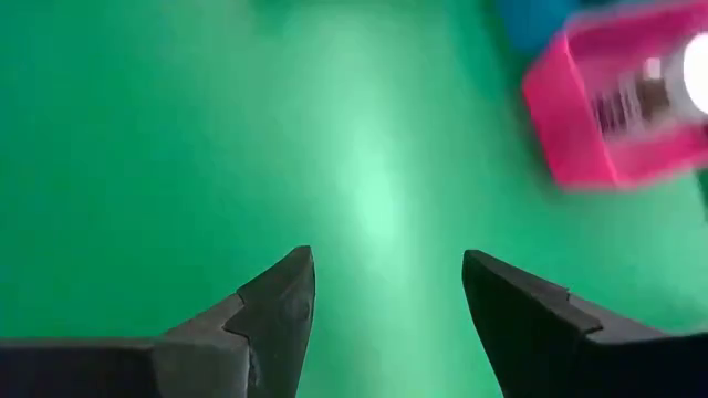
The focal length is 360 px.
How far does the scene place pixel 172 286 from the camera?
0.878 feet

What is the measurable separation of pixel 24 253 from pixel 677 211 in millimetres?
543

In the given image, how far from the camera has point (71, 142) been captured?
26.6 cm

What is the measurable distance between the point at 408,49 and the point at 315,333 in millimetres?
249

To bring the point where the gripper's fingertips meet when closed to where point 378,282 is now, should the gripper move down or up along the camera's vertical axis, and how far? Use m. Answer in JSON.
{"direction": "down", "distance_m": 0.047}

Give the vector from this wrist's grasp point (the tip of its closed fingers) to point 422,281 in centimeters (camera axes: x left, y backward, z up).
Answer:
(-4.0, -18.2, -4.7)

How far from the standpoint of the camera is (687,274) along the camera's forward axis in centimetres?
32.3

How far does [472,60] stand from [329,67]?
129 mm

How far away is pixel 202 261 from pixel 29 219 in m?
0.127

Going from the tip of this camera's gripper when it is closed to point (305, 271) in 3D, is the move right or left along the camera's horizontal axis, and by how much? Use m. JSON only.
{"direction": "left", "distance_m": 0.024}

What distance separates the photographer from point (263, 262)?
0.913 feet

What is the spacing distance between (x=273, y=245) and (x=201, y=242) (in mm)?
54

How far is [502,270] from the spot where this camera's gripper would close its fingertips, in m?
0.032

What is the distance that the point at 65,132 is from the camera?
0.266 m

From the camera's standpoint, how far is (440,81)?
0.313 m

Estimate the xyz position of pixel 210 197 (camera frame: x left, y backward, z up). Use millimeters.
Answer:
(115, -277, 2)

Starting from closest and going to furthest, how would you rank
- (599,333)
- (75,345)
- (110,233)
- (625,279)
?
(75,345), (599,333), (110,233), (625,279)

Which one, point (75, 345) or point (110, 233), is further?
point (110, 233)

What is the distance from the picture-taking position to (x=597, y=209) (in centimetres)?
31.9

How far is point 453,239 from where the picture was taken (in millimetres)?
298

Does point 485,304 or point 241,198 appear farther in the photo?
point 241,198

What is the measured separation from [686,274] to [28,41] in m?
0.580

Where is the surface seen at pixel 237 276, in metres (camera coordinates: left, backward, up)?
(0.093, -0.275, -0.059)

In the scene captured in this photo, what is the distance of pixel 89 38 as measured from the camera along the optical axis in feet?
0.903

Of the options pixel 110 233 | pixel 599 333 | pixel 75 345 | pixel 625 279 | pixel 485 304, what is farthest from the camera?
pixel 625 279

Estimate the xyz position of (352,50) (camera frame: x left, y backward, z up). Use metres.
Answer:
(0.006, -0.304, 0.127)

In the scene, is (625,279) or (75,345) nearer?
(75,345)
